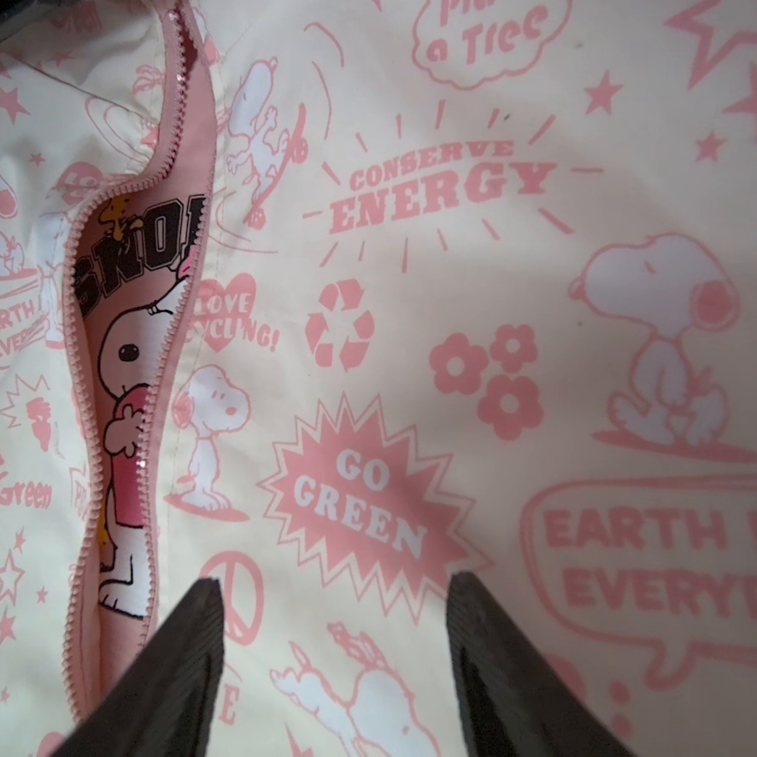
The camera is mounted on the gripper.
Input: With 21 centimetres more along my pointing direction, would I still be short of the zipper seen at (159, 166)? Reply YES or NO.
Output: NO
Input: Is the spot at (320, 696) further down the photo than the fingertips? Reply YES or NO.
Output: YES.
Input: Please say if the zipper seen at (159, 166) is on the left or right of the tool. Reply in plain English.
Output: From the hand's current position, the zipper seen at (159, 166) is to the left.
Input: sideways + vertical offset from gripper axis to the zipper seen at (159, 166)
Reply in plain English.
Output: To line the gripper up with the zipper seen at (159, 166) in its own frame, it should move 7.8 centimetres to the left and 8.0 centimetres up.
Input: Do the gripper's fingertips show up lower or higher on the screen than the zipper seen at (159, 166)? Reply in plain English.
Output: The gripper's fingertips are lower in the frame.
